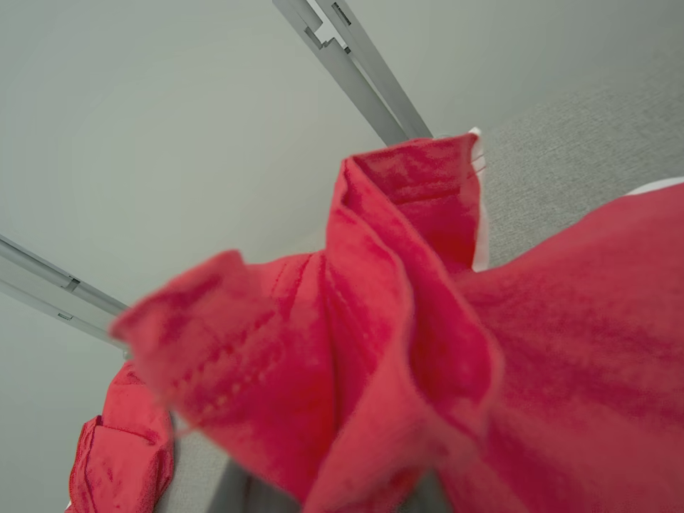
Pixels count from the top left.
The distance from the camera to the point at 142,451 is 12 in.
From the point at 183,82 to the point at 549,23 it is 22 in.
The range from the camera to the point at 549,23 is 19 in.
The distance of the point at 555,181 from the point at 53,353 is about 48 in.
